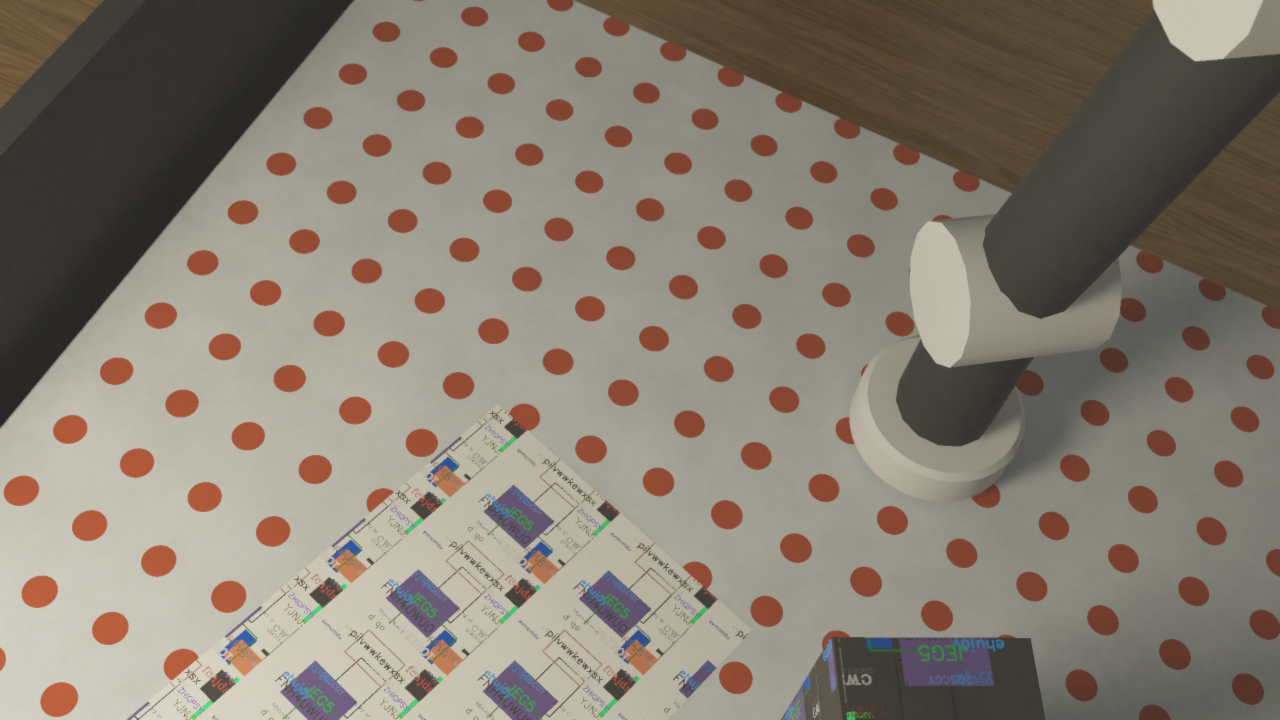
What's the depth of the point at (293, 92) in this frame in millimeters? 1090 millimetres from the camera.
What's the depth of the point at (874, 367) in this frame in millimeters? 989 millimetres from the camera.
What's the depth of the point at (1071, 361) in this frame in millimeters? 1053 millimetres from the camera.
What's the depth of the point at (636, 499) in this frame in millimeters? 960 millimetres from the camera.
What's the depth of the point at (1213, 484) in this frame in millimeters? 1016 millimetres from the camera.
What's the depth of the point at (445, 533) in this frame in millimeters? 933 millimetres from the camera.
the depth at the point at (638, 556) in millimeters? Roughly 940 millimetres.
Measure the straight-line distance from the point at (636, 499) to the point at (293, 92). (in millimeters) Roughly 381 millimetres.
